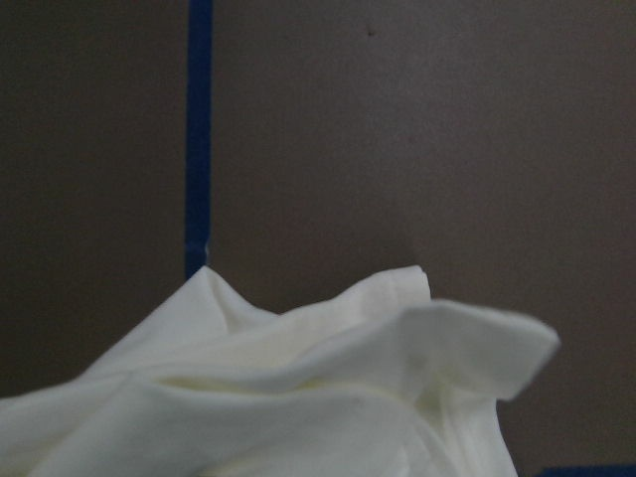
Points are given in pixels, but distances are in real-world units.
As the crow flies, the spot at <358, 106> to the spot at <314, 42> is 3.4 centimeters.
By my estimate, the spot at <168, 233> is 18.4 centimeters from the camera.
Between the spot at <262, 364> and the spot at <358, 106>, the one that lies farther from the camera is the spot at <358, 106>.
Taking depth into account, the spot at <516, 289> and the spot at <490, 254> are 1.8 centimeters apart.
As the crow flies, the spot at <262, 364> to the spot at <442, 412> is 7.2 centimeters.
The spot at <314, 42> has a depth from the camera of 20.0 centimeters.
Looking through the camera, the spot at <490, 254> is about 19.4 centimeters away.
